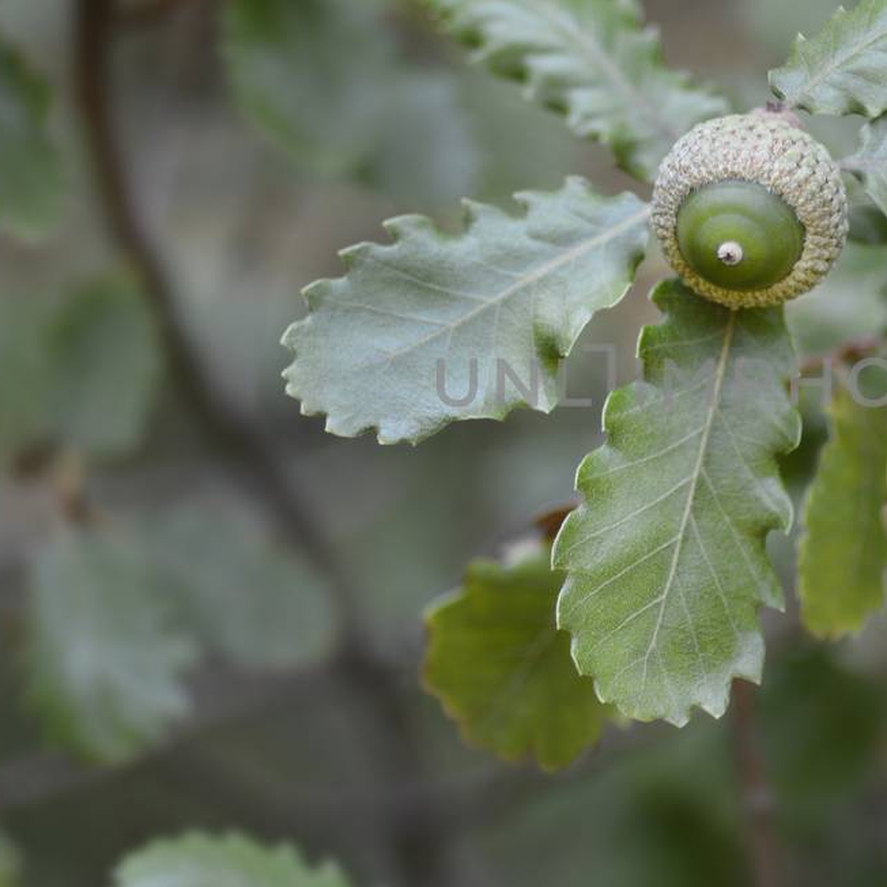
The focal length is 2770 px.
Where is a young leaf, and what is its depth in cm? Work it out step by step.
Position in the image: (682, 510)
Endpoints: (642, 716), (721, 310)
Apparent span = √((721 - 642)² + (716 - 310)²) = 414 px
Physical span ≈ 3.2 cm
Depth = focal length · physical span / apparent span = 2770 · 3.2 / 414 = 21.4 cm
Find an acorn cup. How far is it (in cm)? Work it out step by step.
Position in the image: (750, 210)
Endpoints: (674, 147), (826, 271)
Apparent span = √((826 - 674)² + (271 - 147)²) = 196 px
Physical span ≈ 1.5 cm
Depth = focal length · physical span / apparent span = 2770 · 1.5 / 196 = 21.2 cm
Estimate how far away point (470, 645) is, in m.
0.239
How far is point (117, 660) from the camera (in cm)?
29.6
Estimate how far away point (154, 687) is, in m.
0.294
